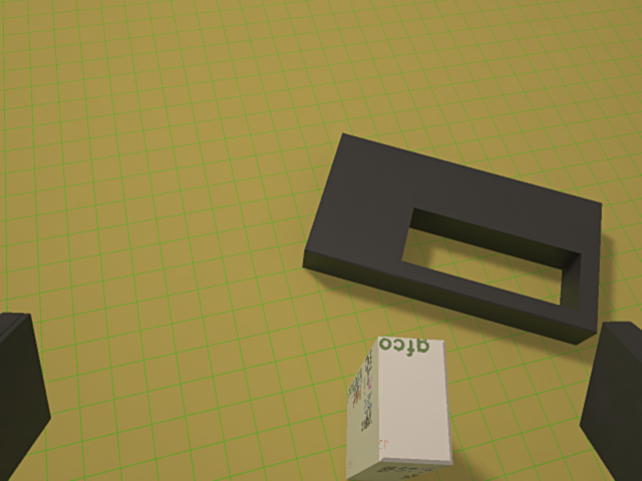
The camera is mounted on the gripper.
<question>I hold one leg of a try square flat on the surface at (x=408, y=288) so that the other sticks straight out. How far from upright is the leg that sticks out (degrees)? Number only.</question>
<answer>90</answer>
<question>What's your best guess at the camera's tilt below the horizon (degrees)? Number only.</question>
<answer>63</answer>
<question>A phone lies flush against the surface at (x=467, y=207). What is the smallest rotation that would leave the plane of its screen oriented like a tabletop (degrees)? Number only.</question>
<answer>0</answer>
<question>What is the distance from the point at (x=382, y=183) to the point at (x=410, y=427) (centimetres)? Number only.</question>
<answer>11</answer>
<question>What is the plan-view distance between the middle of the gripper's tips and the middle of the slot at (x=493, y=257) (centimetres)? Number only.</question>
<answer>9</answer>
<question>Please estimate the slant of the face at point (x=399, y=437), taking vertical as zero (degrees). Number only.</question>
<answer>90</answer>
